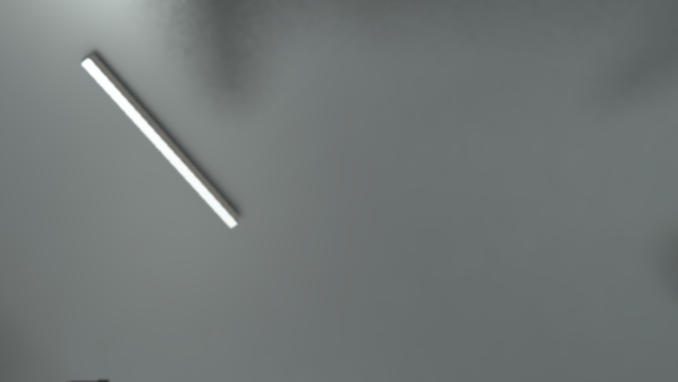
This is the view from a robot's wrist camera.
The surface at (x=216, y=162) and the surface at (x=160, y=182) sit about 1.9 cm from each other.
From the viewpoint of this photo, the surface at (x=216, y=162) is 21.8 cm away.
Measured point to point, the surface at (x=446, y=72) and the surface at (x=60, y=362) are 16.6 cm apart.
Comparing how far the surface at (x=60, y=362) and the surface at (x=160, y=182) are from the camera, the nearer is the surface at (x=160, y=182).
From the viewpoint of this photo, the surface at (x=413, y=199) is 23.1 cm away.
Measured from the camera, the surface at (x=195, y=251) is 23.5 cm away.
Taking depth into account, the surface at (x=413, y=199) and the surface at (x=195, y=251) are 7.1 cm apart.
